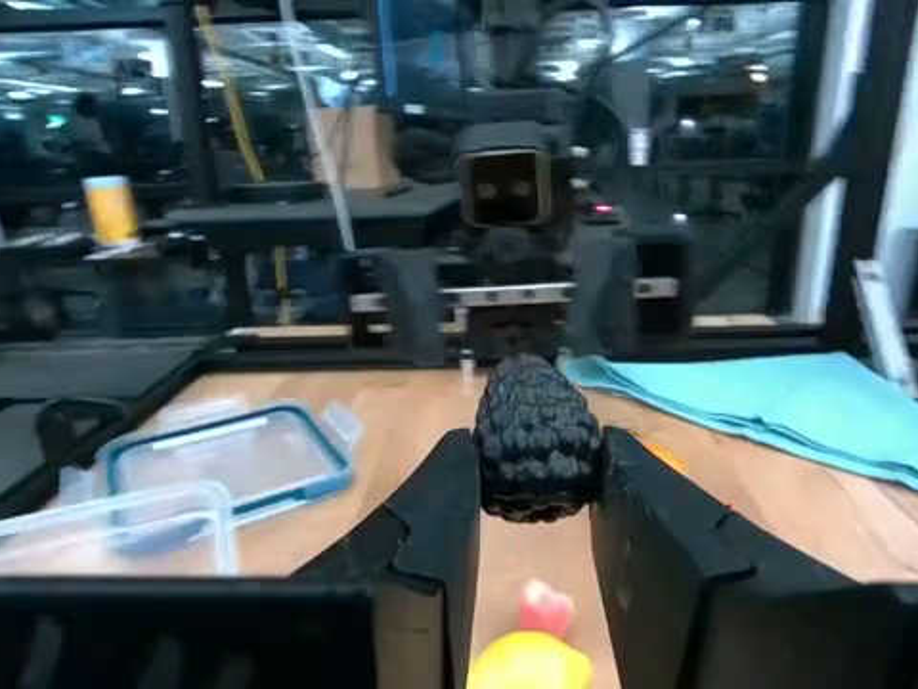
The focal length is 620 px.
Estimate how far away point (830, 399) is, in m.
0.568
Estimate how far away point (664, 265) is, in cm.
31.9
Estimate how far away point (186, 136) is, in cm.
108.9
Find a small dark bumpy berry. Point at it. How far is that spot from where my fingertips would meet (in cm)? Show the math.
Where the fingertips would meet: at (537, 459), depth: about 11.0 cm
Small dark bumpy berry: at (536, 423), depth: about 9.6 cm
Ahead = object depth - fingertip depth = 9.6 - 11.0 = -1.4 cm
Right of the fingertips: about -0.1 cm
Down from the fingertips: about -0.8 cm
Total distance = sqrt(ahead^2 + right^2 + down^2) = sqrt((-1.4)^2 + (-0.1)^2 + (-0.8)^2) = 1.6 cm
